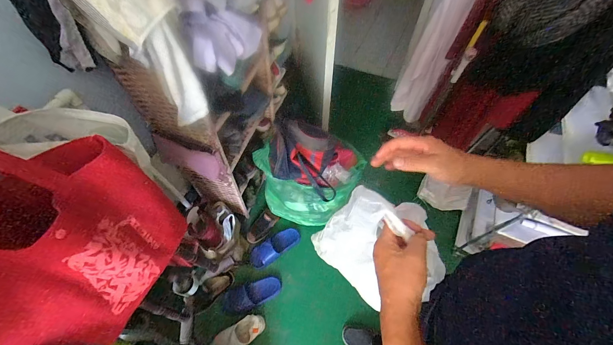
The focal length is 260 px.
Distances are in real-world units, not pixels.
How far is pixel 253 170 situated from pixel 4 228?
3.283 feet

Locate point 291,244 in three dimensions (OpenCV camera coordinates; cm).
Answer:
(-8.8, 41.6, 150.0)

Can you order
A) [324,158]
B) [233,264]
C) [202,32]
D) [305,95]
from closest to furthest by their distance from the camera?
1. [202,32]
2. [324,158]
3. [233,264]
4. [305,95]

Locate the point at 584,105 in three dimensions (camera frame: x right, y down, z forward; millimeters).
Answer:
(1024, -247, 959)

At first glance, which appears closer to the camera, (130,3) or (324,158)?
(130,3)

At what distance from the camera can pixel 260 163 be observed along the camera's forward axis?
124.4 cm

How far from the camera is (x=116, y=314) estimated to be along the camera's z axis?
49.3cm

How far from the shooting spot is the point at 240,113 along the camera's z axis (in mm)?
1103

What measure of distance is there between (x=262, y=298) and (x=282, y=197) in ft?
1.81

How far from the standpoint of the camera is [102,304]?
0.47 m

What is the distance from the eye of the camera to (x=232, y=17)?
29.37 inches

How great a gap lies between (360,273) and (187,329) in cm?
99.8

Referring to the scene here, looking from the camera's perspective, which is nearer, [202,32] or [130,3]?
[130,3]

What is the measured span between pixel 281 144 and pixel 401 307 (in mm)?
923

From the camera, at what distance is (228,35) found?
2.441 feet

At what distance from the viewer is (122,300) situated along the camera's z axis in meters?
0.50

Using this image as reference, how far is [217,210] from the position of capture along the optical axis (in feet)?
4.42

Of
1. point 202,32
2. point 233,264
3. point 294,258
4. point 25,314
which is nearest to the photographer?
point 25,314

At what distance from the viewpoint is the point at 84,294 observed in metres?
0.43

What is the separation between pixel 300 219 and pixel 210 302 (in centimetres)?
58.0

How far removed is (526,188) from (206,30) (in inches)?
30.49

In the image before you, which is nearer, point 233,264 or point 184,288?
point 184,288

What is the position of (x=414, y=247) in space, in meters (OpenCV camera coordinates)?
(0.150, 0.104, 0.361)
